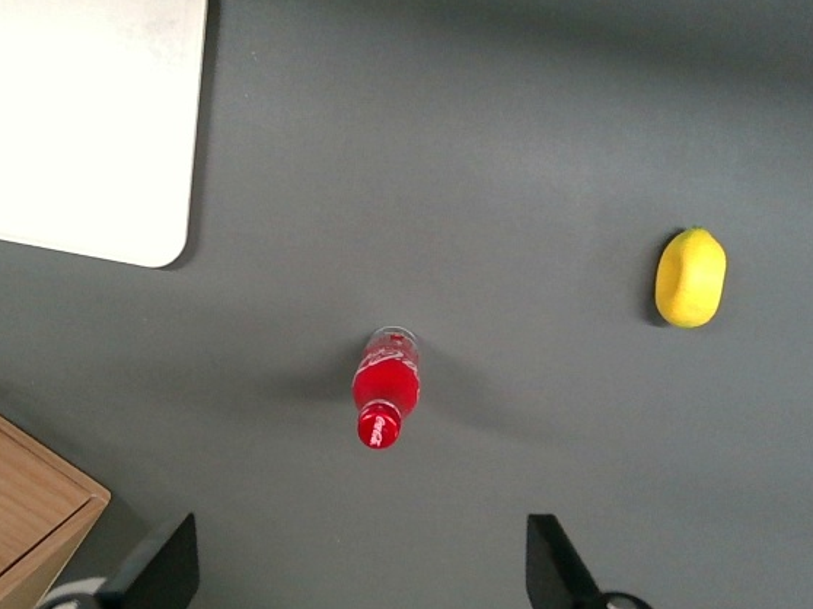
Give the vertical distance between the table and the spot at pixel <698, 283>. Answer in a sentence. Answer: It's 5.1 cm up.
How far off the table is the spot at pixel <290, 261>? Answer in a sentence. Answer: Its height is 0.0 cm.
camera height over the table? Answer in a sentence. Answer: The camera is at 52.3 cm.
